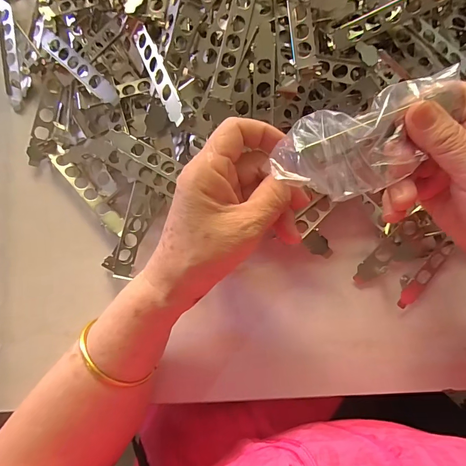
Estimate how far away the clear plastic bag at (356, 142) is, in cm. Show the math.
Endpoints: (273, 175), (462, 110)
Physical size ≈ 13.2 cm
Size in the image = √((462 - 273)² + (175 - 110)²) = 200 px
Focal length ≈ 330 px
Distance = focal length · physical size / size in the image = 330 · 13.2 / 200 = 21.8 cm
